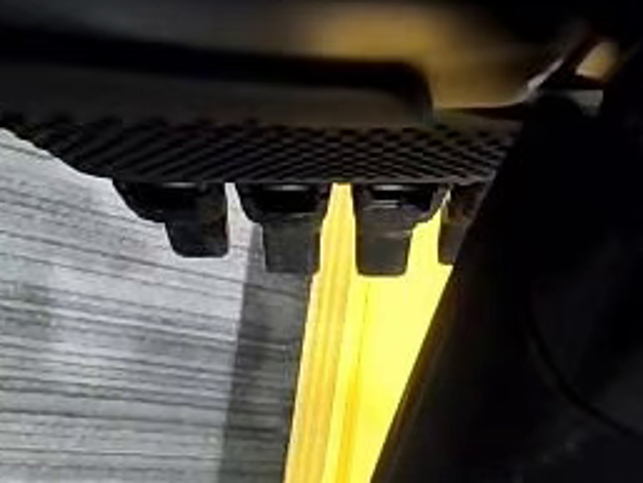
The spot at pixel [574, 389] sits 0.063 m from the camera.
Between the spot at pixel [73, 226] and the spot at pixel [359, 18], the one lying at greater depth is the spot at pixel [73, 226].
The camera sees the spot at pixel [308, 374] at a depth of 0.539 m.
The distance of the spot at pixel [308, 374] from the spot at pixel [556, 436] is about 0.482 m.
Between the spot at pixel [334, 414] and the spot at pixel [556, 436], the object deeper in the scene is the spot at pixel [334, 414].
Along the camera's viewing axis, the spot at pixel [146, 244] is 0.621 m out.
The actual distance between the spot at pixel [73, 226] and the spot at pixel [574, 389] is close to 0.567 m.
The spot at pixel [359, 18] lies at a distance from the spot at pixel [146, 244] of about 0.579 m.
